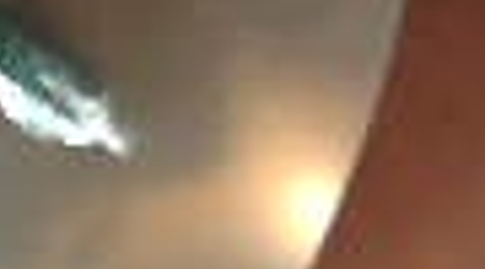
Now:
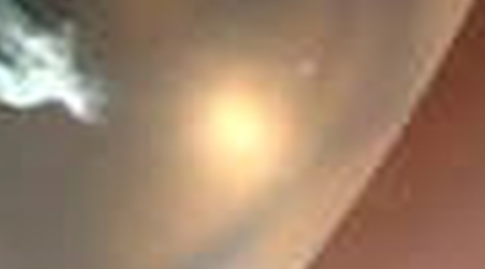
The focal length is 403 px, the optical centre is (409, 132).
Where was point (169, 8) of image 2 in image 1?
[170, 82]
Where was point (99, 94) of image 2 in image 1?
[139, 135]
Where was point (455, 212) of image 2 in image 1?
out of view
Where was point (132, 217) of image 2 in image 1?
[160, 233]
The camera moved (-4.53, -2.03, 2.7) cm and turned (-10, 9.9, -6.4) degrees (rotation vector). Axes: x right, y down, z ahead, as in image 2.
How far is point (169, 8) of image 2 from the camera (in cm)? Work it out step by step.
Same point in image 1: (170, 82)
Lens distortion: too large to triangulate
Depth ~ 7.5 cm
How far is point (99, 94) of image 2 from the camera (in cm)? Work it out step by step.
Same point in image 1: (139, 135)
Lens distortion: too large to triangulate
Depth ~ 7.5 cm
